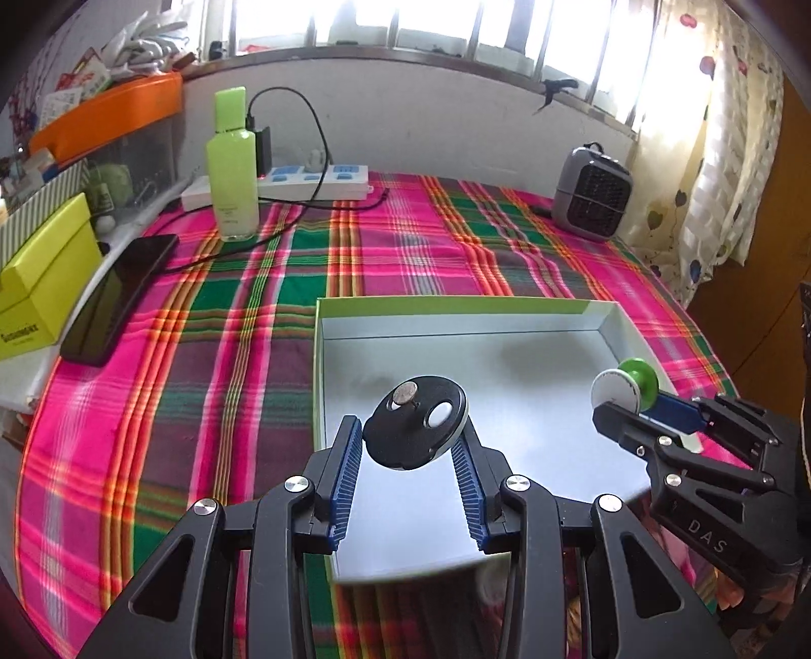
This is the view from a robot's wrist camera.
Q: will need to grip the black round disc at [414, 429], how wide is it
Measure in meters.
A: Close to 0.039 m.
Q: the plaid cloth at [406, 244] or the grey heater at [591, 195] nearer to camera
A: The plaid cloth is the nearer one.
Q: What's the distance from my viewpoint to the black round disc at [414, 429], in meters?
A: The depth is 0.102 m.
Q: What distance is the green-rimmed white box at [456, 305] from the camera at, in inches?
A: The depth is 7.8 in.
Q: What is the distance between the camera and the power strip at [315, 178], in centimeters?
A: 33.3 cm.
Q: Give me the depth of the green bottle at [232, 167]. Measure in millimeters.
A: About 216 mm.
